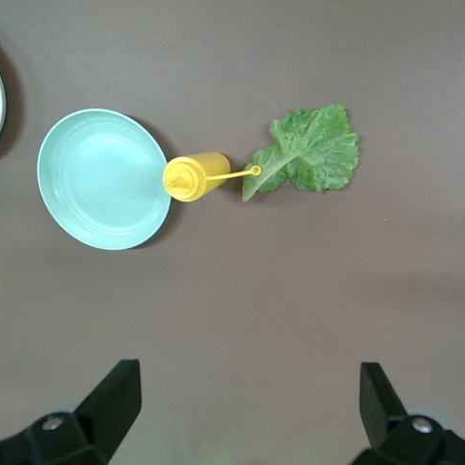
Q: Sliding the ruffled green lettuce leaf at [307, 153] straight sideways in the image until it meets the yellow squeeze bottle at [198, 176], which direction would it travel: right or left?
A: left
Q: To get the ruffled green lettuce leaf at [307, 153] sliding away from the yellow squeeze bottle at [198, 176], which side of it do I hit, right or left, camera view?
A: left
